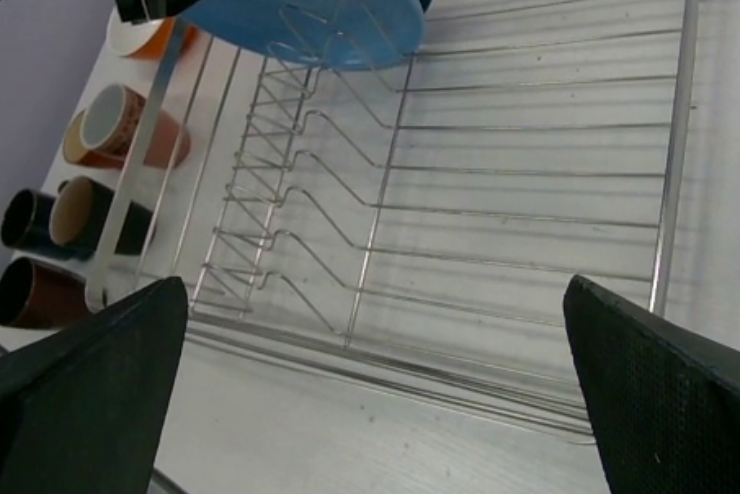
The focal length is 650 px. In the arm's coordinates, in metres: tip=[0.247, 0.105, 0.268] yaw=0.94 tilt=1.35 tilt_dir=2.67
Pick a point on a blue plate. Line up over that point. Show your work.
Blue plate: pixel (329, 4)
Where the gripper would land: (649, 381)
Error right in the picture ≈ -0.161 m
Error up in the picture ≈ 0.270 m
Picture right, in the arm's axes = (cos(yaw), sin(yaw)) = (cos(0.94), sin(0.94)) = (0.590, 0.808)
Picture up, in the arm's axes = (-sin(yaw), cos(yaw)) = (-0.808, 0.590)
Move = error right × picture right + error up × picture up = -0.161 × (0.590, 0.808) + 0.270 × (-0.808, 0.590) = (-0.313, 0.029) m
Goal = tip + move = (0.247, 0.105) + (-0.313, 0.029) = (-0.066, 0.134) m
Length of the move = √((-0.313)² + 0.029²) = 0.314 m
Already lined up (within 0.02 m)? 0.314 ≥ 0.02, so no
